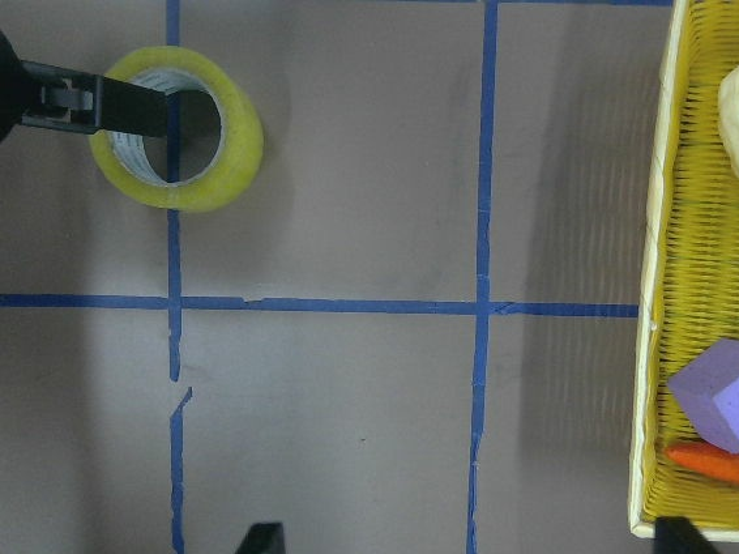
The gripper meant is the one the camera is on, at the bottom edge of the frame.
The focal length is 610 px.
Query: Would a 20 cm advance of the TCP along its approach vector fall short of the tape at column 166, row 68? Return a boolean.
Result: true
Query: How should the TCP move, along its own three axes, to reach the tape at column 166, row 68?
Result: The gripper should go 190 mm to the left, 200 mm up and 277 mm forward.
